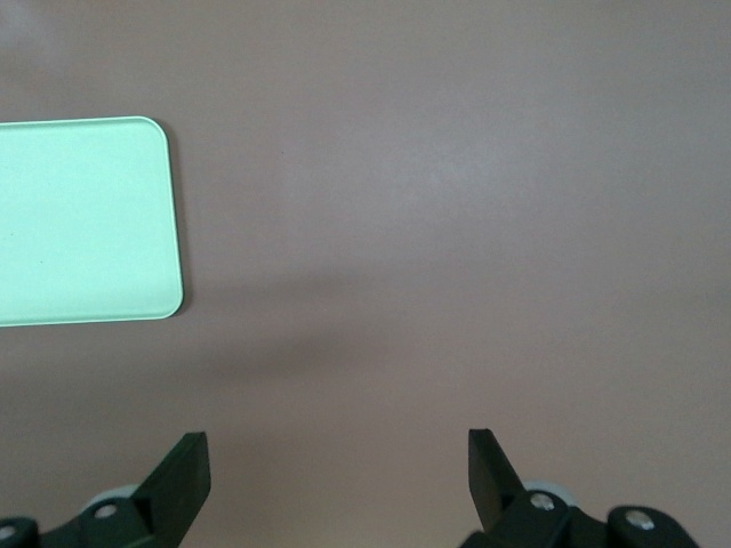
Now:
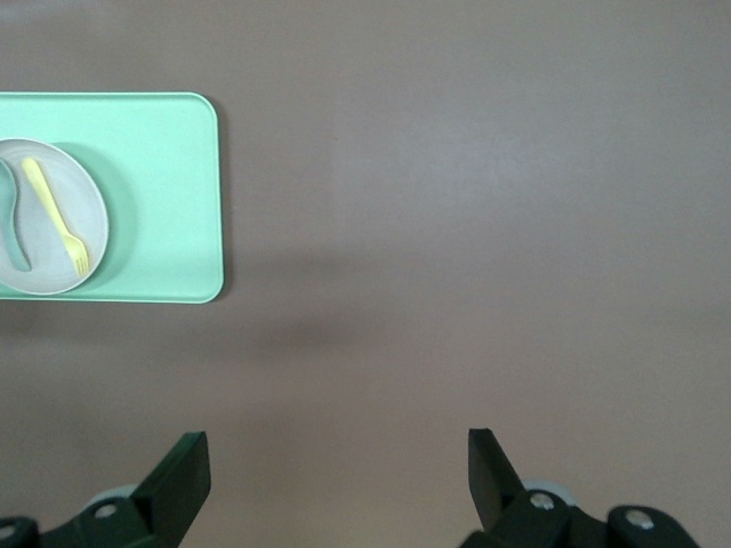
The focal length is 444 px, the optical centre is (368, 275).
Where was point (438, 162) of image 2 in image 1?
[380, 169]
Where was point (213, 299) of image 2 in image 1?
[173, 314]
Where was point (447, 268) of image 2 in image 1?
[397, 269]
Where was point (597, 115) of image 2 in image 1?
[526, 116]
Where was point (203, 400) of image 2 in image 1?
[170, 415]
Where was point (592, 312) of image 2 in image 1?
[537, 301]
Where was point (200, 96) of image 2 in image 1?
[148, 119]
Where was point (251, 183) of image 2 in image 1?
[203, 199]
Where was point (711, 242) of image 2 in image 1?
[640, 228]
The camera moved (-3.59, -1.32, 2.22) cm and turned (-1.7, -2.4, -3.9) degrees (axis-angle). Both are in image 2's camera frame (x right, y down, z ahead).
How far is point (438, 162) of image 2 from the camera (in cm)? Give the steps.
Same point in image 1: (380, 169)
Lens distortion: small
With the camera's turn undone = (380, 169) rotated by (1.7, 2.4, 3.9) degrees = (407, 156)
Disparity in x = 407 − 438 = -31 px
Pixels from centre = 407 − 368 = 39 px
Depth = (focal length × move right − pixels from centre × move ahead) ÷ disparity = (444 × (-3.59) − 39 × 2.22) ÷ (-31) = (-1593.96 − 86.58) ÷ (-31) = -1680.54 ÷ (-31) = 54.2 cm
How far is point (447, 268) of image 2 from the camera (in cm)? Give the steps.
Same point in image 1: (397, 269)
Lens distortion: small
With the camera's turn undone = (397, 269) rotated by (1.7, 2.4, 3.9) degrees = (417, 258)
Disparity in x = 417 − 447 = -30 px
Pixels from centre = 417 − 368 = 49 px
Depth = (focal length × move right − pixels from centre × move ahead) ÷ disparity = (444 × (-3.59) − 49 × 2.22) ÷ (-30) = (-1593.96 − 108.78) ÷ (-30) = -1702.74 ÷ (-30) = 56.8 cm
